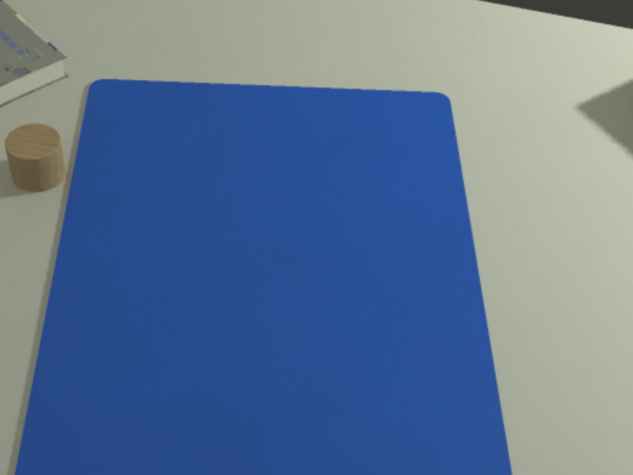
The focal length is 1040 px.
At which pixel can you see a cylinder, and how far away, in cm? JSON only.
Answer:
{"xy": [35, 157], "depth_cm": 61.8}

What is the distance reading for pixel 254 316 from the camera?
582 mm

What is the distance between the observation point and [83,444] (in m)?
0.525

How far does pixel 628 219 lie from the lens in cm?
65.2

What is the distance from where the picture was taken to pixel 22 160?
0.618 m

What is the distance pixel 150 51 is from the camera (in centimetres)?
73.2

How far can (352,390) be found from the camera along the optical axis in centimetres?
55.4

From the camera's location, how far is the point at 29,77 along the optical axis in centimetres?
68.8

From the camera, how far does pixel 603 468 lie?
1.745ft
